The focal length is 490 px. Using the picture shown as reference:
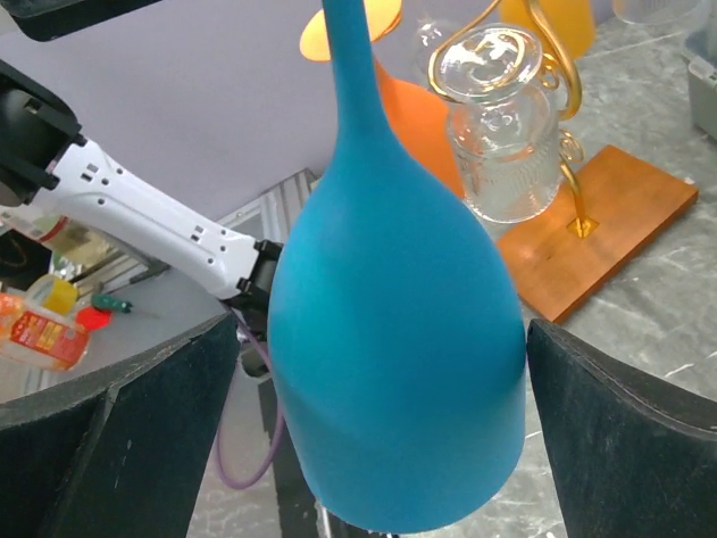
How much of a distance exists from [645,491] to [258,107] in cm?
74.2

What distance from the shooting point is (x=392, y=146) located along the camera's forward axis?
4.31 inches

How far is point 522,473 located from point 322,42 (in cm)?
40.1

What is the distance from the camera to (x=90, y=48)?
637 mm

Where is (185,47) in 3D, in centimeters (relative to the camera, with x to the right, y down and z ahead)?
(-22.2, -28.7, 65.3)

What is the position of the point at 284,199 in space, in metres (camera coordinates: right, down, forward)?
(-0.119, -0.114, 0.819)

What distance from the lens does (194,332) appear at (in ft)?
0.428

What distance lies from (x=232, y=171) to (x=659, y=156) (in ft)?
2.019

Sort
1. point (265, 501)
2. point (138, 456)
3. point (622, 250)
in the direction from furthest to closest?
point (265, 501) > point (622, 250) > point (138, 456)

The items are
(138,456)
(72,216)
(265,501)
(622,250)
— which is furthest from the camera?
(265,501)

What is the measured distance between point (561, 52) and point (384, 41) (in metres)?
0.403

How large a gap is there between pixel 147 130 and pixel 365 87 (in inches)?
28.23

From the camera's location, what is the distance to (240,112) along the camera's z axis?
0.736m

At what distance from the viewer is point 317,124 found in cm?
77.7

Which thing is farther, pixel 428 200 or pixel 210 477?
pixel 210 477

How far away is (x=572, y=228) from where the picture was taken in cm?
53.0

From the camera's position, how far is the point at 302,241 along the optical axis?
0.395 ft

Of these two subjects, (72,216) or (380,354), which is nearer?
(380,354)

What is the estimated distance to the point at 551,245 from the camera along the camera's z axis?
1.744 feet

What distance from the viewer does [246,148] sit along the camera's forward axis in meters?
0.785

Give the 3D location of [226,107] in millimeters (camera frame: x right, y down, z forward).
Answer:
(-189, -234, 728)

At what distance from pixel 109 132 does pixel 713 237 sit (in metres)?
0.774

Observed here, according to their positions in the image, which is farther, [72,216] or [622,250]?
[622,250]
